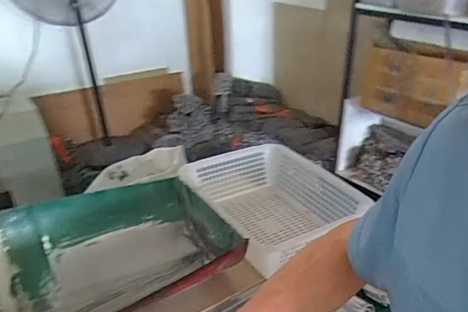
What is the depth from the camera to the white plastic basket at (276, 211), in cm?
95.4
